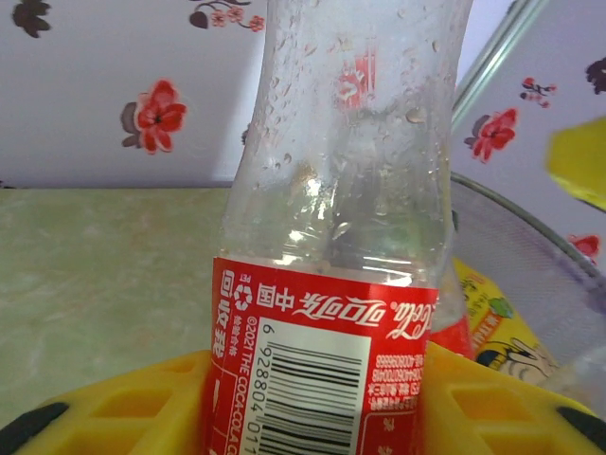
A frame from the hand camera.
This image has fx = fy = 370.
Give me the depth of the point at [579, 215]. Give it in centimeters. 64.3 centimetres
Give me the depth of the yellow-labelled bottle seen at [491, 322]. Give it in centimeters. 28.7 centimetres
Give me the depth of the point at [42, 77]. Give it in centimeters. 43.1 centimetres
Give me the depth of the point at [255, 17]. Give it in centimeters. 49.0 centimetres
Give me the depth of the point at [306, 316]. Give it in centimeters. 6.2 centimetres
Give me the depth of the point at [54, 186]. Give it in centimeters. 53.2 centimetres
How far does the point at [277, 389] lie from the point of view of this shot, in centimeters? 6.2 centimetres
